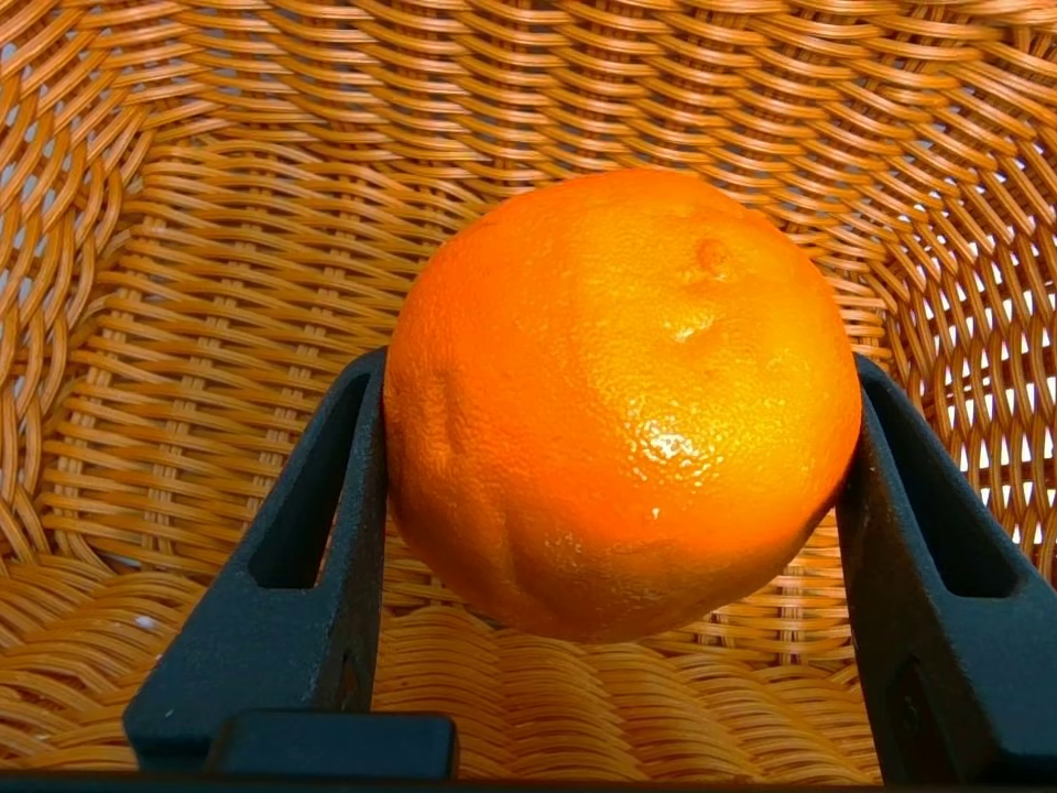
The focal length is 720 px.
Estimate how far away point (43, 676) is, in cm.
12.2
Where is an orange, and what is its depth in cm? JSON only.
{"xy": [624, 398], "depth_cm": 8.3}
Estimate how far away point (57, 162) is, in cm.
17.5
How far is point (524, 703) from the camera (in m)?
0.147
